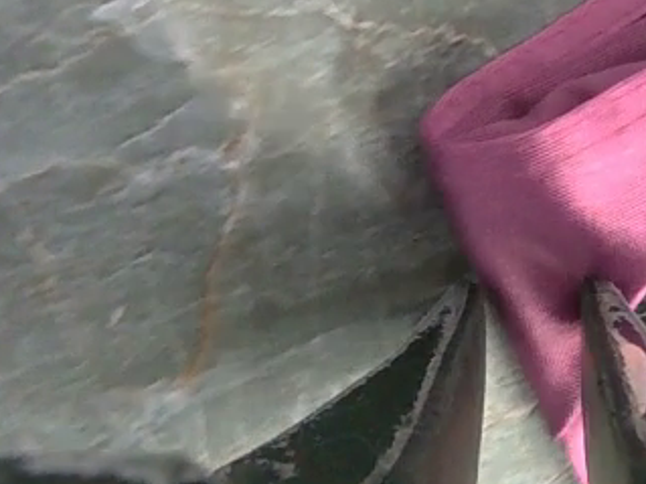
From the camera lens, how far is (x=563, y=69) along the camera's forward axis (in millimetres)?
140

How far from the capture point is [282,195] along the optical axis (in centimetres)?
13.2

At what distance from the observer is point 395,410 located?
0.305 ft

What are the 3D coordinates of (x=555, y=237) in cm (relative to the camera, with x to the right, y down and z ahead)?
(3.6, 0.0, 13.2)

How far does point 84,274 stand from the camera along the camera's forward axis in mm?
125

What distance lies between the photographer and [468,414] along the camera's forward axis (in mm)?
118

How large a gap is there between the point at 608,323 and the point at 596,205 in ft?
0.069

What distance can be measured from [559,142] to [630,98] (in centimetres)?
1.4

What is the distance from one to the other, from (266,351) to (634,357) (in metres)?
0.059

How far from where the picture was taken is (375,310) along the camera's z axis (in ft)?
0.474

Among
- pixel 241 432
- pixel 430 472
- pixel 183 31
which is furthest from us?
pixel 241 432

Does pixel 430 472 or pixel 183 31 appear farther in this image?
pixel 183 31

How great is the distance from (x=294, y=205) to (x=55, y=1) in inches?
1.62

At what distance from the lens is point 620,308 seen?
0.122m

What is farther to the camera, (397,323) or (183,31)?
(397,323)

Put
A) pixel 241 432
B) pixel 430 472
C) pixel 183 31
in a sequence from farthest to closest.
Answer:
pixel 241 432
pixel 183 31
pixel 430 472

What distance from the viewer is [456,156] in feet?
0.430

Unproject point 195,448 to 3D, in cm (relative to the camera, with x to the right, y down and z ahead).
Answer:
(-1.8, 3.0, 13.9)

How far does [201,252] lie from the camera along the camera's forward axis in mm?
130

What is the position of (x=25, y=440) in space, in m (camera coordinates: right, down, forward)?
(-0.038, 0.026, 0.129)

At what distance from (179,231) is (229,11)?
0.101 feet
